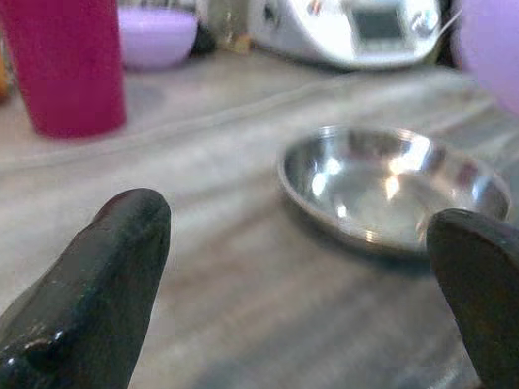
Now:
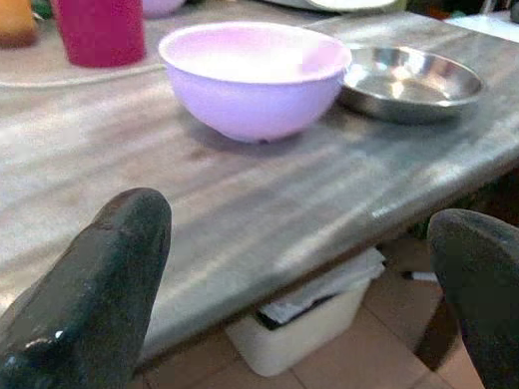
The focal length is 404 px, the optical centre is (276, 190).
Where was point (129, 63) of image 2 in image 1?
[104, 132]
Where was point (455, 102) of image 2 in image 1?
hidden
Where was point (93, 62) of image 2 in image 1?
[59, 134]
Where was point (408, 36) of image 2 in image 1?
[438, 102]
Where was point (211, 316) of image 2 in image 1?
out of view
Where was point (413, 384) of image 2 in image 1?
out of view
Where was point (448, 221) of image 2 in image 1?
on the gripper
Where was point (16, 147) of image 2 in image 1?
out of view
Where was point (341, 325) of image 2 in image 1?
out of view
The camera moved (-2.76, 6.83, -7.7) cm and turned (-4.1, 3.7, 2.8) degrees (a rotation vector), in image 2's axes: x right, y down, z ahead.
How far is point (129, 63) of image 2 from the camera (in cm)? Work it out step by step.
In image 1: (104, 132)
Lens distortion: small
Corrected for the turn = (104, 132) rotated by (4.1, -3.7, -2.8) degrees = (66, 109)
Shift in x = 66 - 129 = -63 px
Pixels from centre = 66 - 276 = -210 px
Depth = (focal length * move right - pixels from centre * move ahead) / shift = (404 * (-2.76) - (-210) * (-7.7)) / (-63) = (-1115.04 - 1617) / (-63) = -2732.04 / (-63) = 43.4 cm
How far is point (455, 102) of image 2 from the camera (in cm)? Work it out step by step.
In image 1: hidden, so can't triangulate
Estimated depth ≈ 33.1 cm
